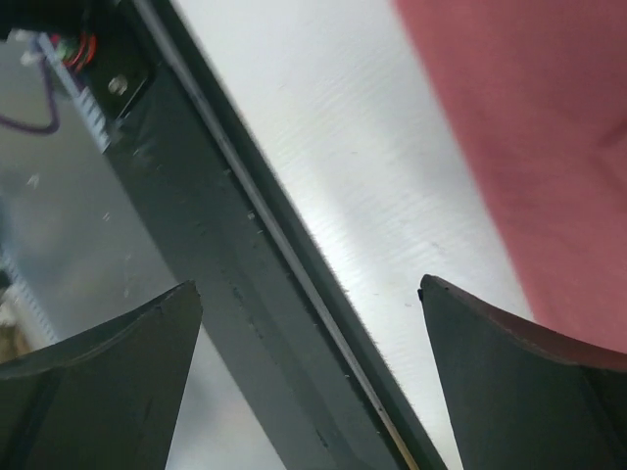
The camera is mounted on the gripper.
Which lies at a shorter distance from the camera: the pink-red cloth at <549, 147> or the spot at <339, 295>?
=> The pink-red cloth at <549, 147> is nearer the lens.
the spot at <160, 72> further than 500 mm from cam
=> No.
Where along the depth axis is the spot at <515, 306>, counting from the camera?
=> Looks like 22.3 cm.
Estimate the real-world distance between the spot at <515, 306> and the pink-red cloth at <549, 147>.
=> Looks like 9.2 cm.
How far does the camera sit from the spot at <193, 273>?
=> Roughly 36.4 cm.
